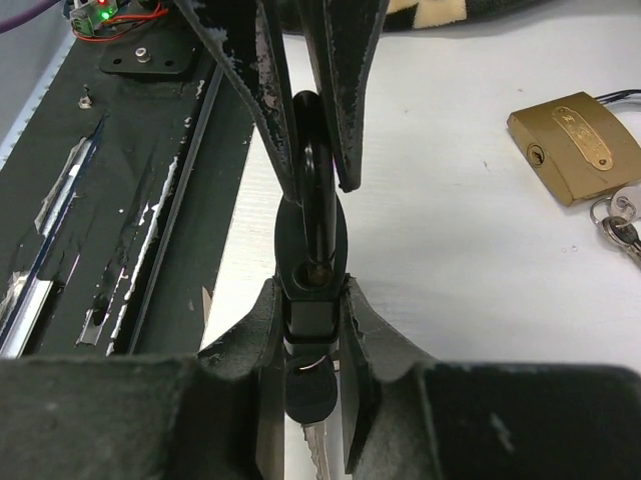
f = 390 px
Distance to the surface at x=192, y=316 exceeds distance to the surface at x=16, y=395 by how much?
18.9 cm

Could you estimate how far the surface at x=430, y=269 is from the camera?
20.9 cm

What's the depth to the surface at x=439, y=67?
27.4 cm

How far back from the lens is the surface at x=607, y=345?
18.6 cm

What's the depth of the surface at x=459, y=355 in this frame?
18.8 cm

